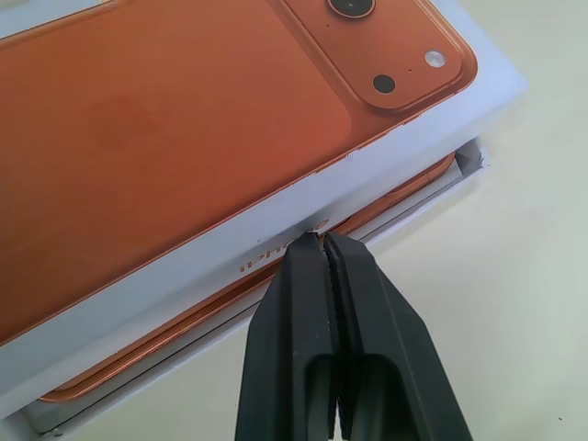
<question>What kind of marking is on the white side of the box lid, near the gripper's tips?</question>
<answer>Small copper-coloured lettering</answer>
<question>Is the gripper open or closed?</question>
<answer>The gripper is closed or nearly closed, with its fingers together.</answer>
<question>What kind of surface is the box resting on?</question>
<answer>It is resting on a plain, pale surface.</answer>
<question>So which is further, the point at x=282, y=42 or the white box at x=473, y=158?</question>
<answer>the white box at x=473, y=158</answer>
